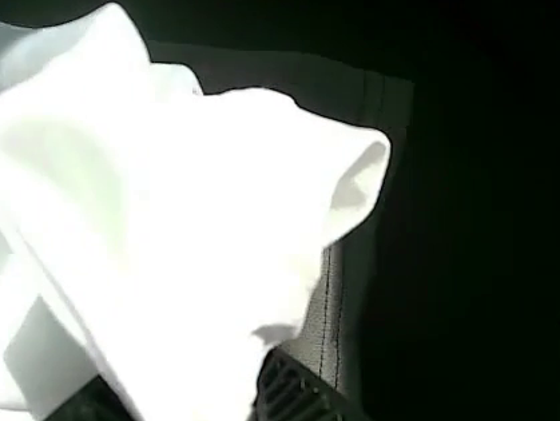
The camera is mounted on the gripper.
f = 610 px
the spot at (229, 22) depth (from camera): 241 millimetres
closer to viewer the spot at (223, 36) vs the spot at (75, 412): The spot at (75, 412)
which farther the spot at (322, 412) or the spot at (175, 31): The spot at (175, 31)
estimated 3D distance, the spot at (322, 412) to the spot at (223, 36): 172 millimetres
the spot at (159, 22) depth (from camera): 231 millimetres
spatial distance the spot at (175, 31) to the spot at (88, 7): 33 millimetres
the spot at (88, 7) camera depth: 222 millimetres
